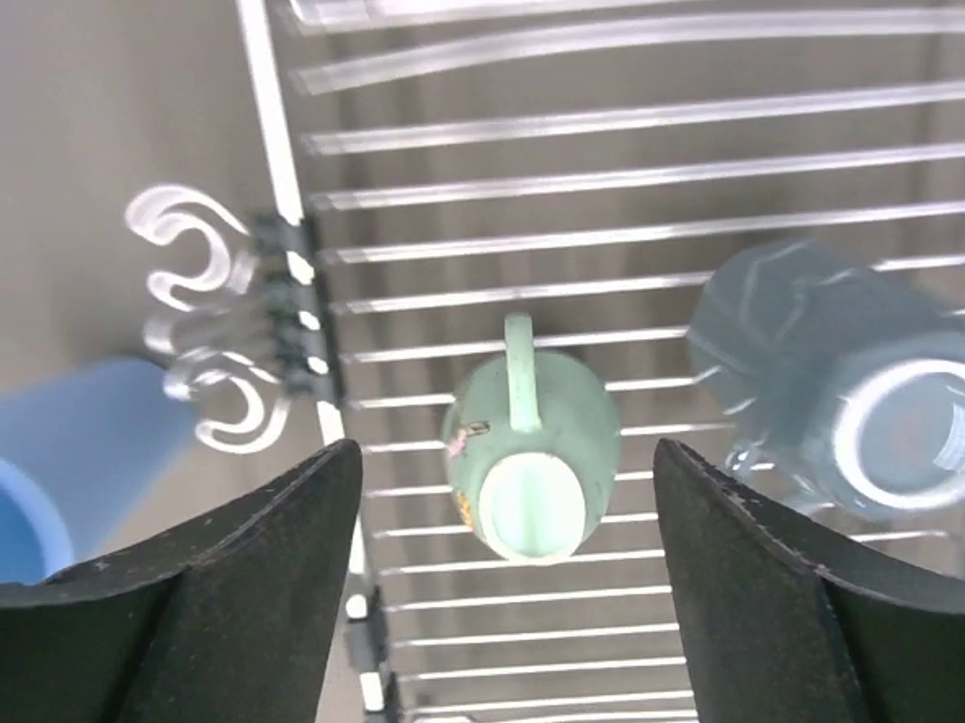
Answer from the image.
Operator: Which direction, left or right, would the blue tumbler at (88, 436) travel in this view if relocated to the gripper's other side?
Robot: Right.
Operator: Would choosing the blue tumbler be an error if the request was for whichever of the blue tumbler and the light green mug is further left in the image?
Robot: No.
